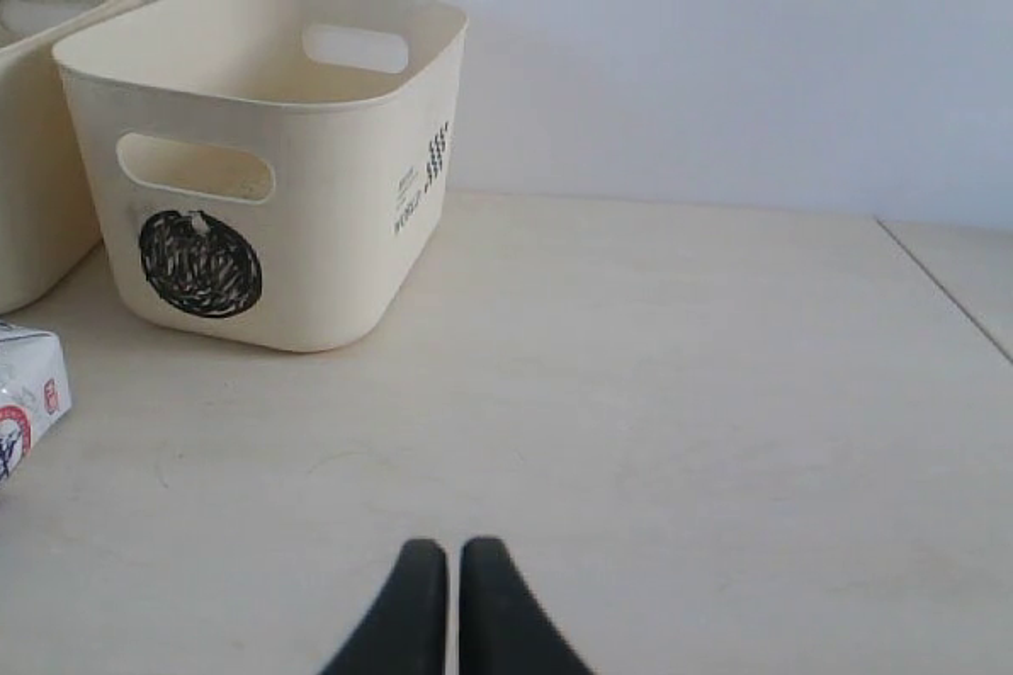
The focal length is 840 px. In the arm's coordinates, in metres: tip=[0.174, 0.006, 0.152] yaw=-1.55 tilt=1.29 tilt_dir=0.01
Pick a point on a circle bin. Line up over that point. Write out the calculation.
Circle bin: pixel (267, 136)
Spot straight below the gripper: below the image
Gap right in the image ≈ -0.085 m
Gap up in the image ≈ 0.290 m
Image right, in the arm's axes = (cos(yaw), sin(yaw)) = (cos(-1.55), sin(-1.55)) = (0.021, -1.000)
Image up, in the arm's axes = (-sin(yaw), cos(yaw)) = (1.000, 0.021)
Move = gap right * image right + gap up * image up = -0.085 * (0.021, -1.000) + 0.290 * (1.000, 0.021) = (0.288, 0.091) m
Target = tip + move = (0.174, 0.006) + (0.288, 0.091) = (0.462, 0.097) m
Length of the move = sqrt(0.288^2 + 0.091^2) = 0.302 m
Lined up to begin with (within 0.02 m)? 0.302 >= 0.02, so no
